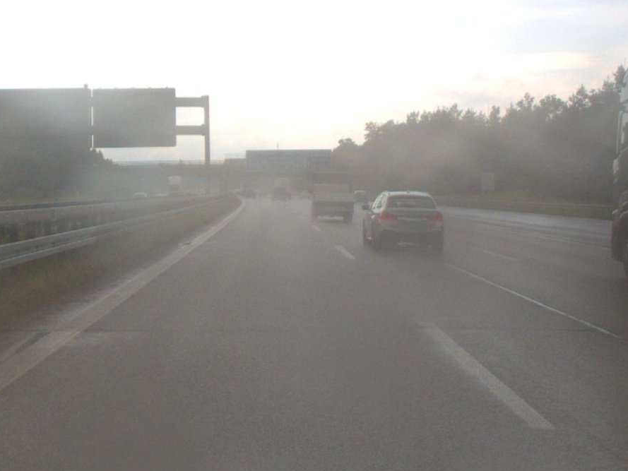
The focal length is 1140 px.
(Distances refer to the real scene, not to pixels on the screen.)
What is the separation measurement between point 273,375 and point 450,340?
2.88m

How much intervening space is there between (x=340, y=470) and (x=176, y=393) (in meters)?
2.42

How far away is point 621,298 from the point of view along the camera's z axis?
16706mm

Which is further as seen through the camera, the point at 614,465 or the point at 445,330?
the point at 445,330

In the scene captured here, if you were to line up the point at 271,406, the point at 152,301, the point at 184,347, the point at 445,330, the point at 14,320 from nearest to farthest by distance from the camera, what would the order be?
the point at 271,406
the point at 184,347
the point at 445,330
the point at 14,320
the point at 152,301

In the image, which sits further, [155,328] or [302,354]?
[155,328]

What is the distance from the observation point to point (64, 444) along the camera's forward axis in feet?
22.5

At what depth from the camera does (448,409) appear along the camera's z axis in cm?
794

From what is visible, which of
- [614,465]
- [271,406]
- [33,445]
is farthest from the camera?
[271,406]

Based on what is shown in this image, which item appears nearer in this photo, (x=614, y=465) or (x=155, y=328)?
(x=614, y=465)

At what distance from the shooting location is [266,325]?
12669 mm

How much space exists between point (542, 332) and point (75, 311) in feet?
19.1

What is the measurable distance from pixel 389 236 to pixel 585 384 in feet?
60.8

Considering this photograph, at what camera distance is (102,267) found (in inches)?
804

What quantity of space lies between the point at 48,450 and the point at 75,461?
34cm

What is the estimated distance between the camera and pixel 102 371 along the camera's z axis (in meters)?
9.57

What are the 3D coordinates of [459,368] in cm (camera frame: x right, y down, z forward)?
(126, 109, 990)

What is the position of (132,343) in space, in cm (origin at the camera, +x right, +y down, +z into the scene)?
(-178, 101, 1124)

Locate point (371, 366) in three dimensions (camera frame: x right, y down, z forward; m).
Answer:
(0.50, 1.09, 9.97)

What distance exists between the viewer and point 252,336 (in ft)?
39.7

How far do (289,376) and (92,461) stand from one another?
3132 mm

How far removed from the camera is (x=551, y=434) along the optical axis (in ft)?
23.7

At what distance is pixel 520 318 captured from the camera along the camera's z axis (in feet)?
44.9
